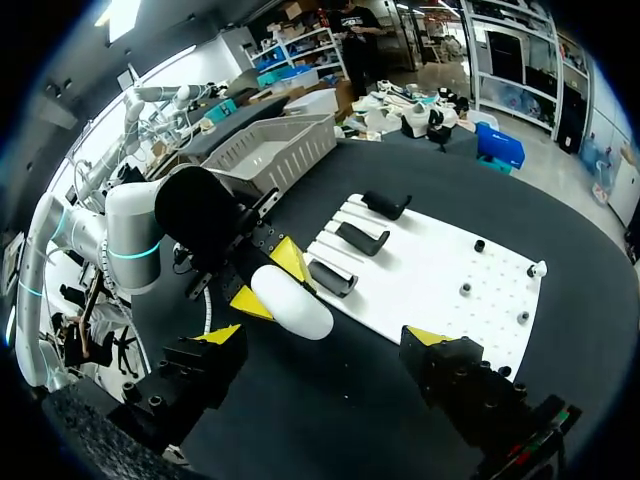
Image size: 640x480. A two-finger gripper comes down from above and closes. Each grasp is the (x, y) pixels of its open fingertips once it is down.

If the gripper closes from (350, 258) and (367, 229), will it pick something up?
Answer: Yes

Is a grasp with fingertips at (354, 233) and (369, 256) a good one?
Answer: No

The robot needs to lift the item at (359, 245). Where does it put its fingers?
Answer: [[354, 259], [371, 231]]

